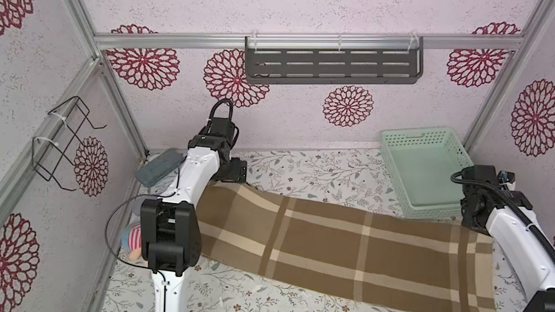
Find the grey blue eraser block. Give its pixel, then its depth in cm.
(155, 169), 114.7 cm
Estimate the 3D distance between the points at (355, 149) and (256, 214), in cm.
46.0
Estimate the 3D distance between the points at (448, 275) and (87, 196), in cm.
102.1
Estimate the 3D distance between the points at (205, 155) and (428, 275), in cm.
67.5
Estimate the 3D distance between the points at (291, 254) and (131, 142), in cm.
70.0
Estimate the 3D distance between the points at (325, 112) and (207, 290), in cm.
68.2
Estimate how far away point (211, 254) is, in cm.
94.5
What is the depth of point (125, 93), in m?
1.091
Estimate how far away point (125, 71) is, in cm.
103.0
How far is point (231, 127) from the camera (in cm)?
86.7
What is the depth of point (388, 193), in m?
1.126
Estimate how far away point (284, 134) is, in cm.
123.5
